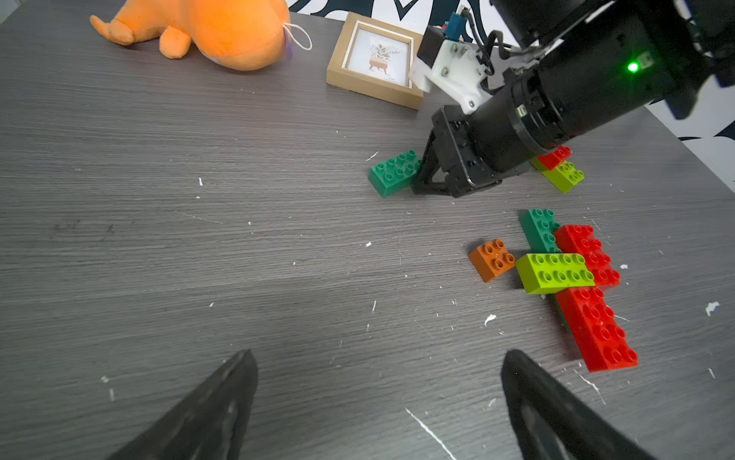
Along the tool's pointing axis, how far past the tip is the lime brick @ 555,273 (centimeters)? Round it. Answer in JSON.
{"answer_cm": 13}

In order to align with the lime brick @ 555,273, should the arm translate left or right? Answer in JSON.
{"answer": "right"}

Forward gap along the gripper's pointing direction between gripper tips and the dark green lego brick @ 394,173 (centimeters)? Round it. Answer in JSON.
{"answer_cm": 22}

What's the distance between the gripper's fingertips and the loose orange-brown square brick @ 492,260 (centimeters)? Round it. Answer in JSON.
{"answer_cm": 20}

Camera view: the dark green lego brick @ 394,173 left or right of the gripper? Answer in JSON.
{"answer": "right"}

